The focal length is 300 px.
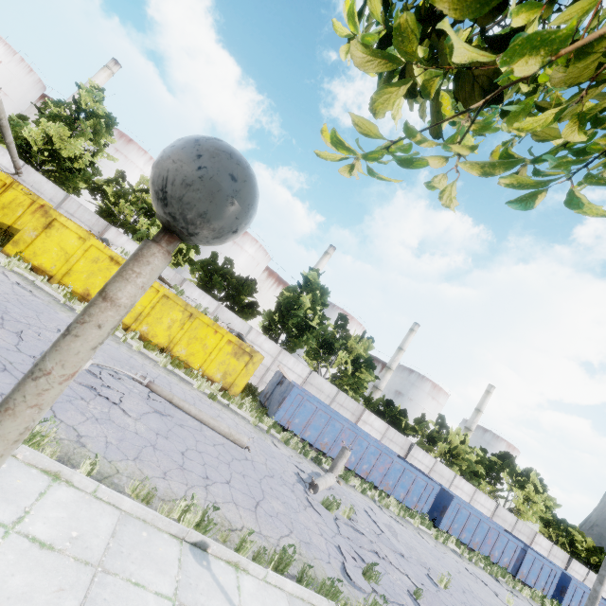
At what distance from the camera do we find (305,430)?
53.8ft

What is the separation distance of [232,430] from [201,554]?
17.3ft

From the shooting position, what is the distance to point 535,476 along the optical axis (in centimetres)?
3409

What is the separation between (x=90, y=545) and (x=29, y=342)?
555cm

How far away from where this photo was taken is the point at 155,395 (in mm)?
9078

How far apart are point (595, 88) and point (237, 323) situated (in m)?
22.3

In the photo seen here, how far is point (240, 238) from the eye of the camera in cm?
5175

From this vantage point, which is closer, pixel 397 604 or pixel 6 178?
pixel 397 604

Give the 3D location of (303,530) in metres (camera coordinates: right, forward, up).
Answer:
(0.01, 7.39, -5.56)

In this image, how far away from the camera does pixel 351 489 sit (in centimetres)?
1441

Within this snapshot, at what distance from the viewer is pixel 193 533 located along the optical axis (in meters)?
4.65

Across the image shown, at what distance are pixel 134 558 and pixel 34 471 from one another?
1.76 m

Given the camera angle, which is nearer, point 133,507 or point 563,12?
point 563,12

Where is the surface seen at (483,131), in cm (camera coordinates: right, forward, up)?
(63, 107, 60)

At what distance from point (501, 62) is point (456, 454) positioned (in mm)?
34978

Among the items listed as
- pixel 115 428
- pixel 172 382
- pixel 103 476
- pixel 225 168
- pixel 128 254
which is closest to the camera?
pixel 225 168

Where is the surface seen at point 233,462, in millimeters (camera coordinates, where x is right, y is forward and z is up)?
(-1925, 8383, -4414)

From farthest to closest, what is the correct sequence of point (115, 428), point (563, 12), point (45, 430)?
point (115, 428) > point (45, 430) > point (563, 12)

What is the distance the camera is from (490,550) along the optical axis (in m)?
20.0

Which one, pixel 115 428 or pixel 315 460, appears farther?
pixel 315 460

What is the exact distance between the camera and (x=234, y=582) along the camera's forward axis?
4.48 m

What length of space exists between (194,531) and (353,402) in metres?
21.4

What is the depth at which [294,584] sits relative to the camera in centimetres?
507
